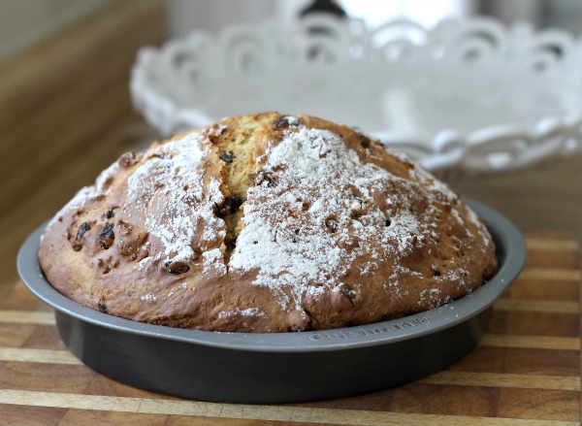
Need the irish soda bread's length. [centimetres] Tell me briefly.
21.8 centimeters, roughly.

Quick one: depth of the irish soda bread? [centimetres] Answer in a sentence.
It's 58.7 centimeters away.

